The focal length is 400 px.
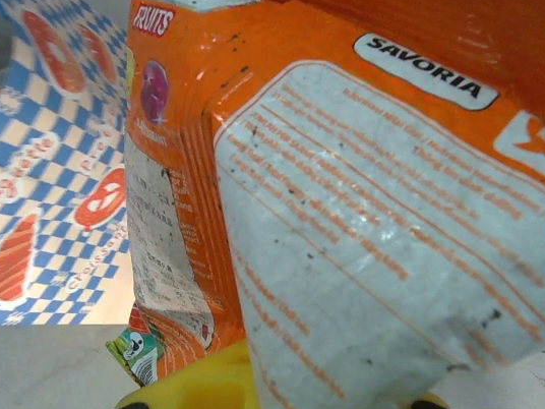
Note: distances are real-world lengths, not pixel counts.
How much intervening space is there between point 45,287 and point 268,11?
27.0cm

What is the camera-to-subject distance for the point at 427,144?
56mm

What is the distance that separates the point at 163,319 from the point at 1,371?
47.5 centimetres

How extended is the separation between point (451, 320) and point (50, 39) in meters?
0.236

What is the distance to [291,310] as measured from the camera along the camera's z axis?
0.176ft

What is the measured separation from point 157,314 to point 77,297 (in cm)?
21.9

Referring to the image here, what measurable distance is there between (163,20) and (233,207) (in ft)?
0.144

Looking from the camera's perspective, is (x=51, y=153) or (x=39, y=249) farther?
(x=39, y=249)

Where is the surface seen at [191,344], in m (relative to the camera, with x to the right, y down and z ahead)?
(-0.024, 0.041, 0.116)

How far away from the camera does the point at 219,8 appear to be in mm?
75

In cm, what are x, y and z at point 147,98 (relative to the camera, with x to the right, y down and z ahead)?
(-2.5, -2.1, 8.0)

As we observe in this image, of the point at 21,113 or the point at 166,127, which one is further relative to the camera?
the point at 21,113

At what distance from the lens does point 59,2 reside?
0.819 ft

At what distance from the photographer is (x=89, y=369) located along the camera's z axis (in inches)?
16.91

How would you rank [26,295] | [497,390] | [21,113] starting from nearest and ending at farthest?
[21,113] → [26,295] → [497,390]

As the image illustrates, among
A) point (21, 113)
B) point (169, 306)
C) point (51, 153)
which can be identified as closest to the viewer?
point (169, 306)

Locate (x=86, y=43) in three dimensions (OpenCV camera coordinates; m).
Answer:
(-0.123, -0.107, 0.265)

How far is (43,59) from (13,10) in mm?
24

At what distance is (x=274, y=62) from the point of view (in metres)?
0.067

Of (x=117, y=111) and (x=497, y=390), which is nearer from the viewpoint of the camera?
(x=117, y=111)

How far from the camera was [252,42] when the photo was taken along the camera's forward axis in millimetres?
70

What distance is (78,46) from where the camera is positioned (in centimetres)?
24.6

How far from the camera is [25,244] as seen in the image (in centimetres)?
23.8
